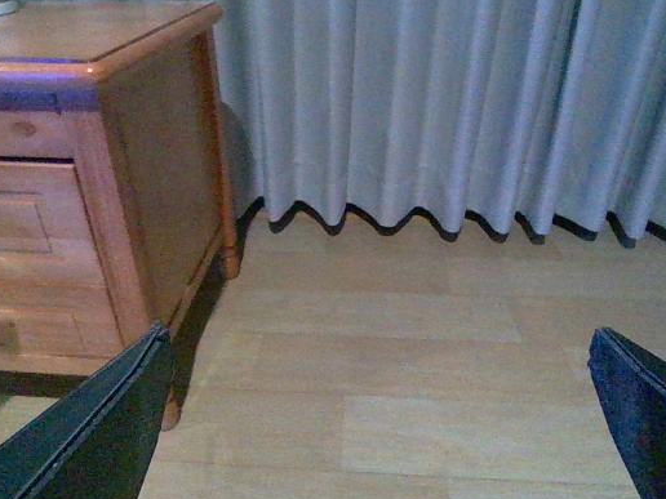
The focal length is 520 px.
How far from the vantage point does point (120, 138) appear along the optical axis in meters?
0.496

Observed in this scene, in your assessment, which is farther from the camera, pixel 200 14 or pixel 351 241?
pixel 351 241

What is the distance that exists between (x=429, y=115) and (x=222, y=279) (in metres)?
0.519

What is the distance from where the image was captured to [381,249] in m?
1.098

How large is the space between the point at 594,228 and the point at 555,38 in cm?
42.1

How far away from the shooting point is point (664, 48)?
0.908 metres

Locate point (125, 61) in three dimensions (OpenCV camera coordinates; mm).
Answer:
(-196, -178, 478)

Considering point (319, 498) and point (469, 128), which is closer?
point (319, 498)

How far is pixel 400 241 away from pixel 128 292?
67.7cm

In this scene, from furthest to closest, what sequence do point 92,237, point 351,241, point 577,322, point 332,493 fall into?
point 351,241 > point 577,322 > point 332,493 > point 92,237

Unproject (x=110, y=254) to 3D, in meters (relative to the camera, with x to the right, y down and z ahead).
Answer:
(-0.231, 0.005, 0.533)

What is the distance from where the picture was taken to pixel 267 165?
1032 mm

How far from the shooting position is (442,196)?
43.38 inches

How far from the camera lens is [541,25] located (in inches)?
33.10

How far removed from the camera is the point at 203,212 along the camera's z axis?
29.99 inches

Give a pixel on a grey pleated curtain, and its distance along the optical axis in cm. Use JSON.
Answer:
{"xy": [465, 71], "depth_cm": 93.5}

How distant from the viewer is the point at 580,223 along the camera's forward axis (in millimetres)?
1116
